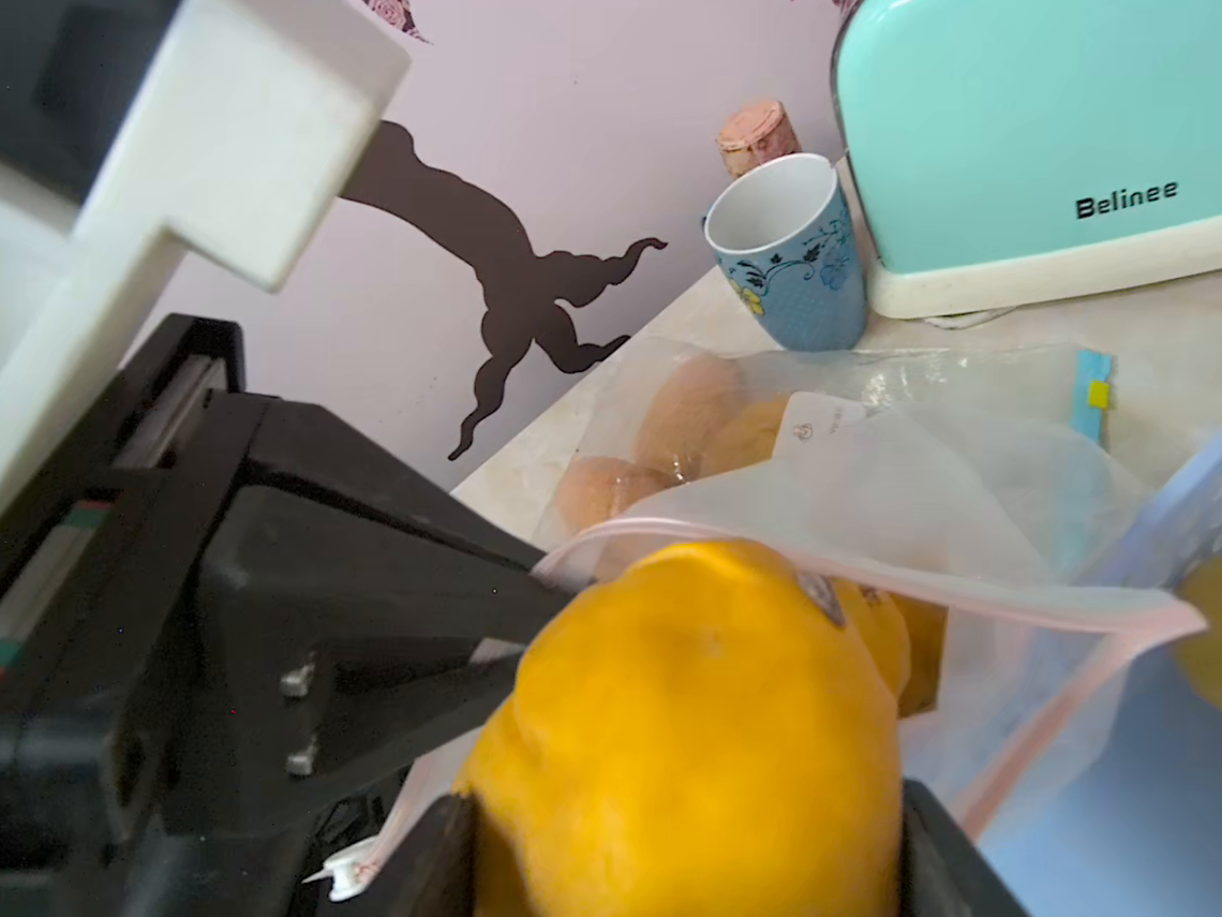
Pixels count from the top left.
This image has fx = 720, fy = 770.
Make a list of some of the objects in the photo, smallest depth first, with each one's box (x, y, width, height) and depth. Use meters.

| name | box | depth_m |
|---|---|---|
| brown egg | [699, 396, 91, 80] | 0.375 |
| brown egg | [554, 456, 121, 78] | 0.385 |
| brown egg | [632, 355, 114, 129] | 0.413 |
| blue floral cup | [704, 153, 163, 198] | 0.437 |
| pink cork stopper | [717, 100, 84, 77] | 0.444 |

